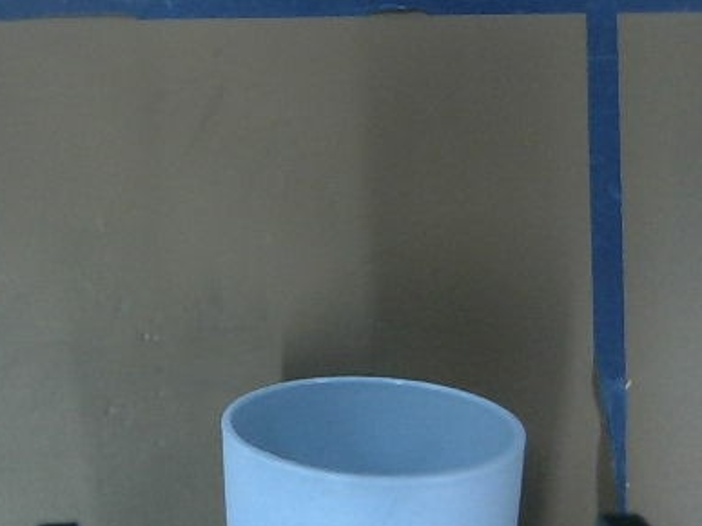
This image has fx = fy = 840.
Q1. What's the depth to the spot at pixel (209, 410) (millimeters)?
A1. 259 millimeters

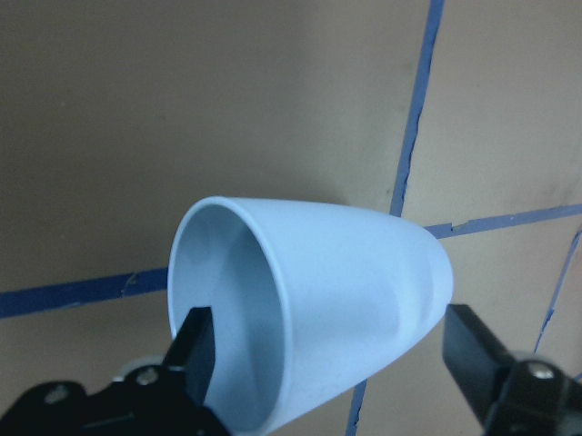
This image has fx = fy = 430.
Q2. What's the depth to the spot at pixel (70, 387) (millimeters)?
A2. 99 millimeters

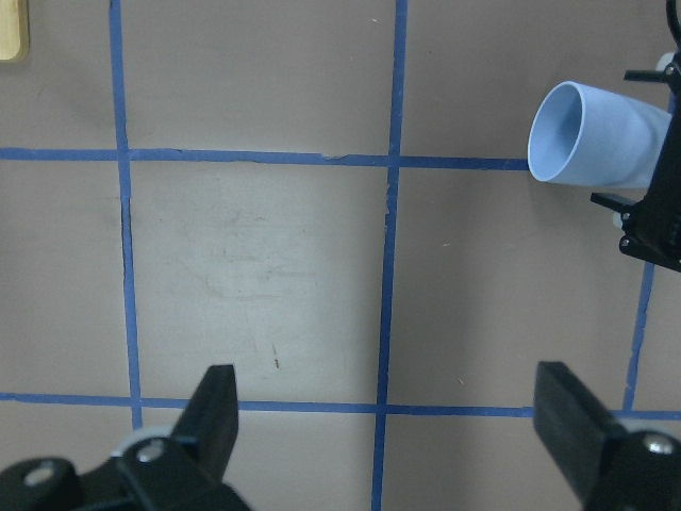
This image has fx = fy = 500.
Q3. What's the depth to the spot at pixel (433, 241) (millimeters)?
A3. 452 millimeters

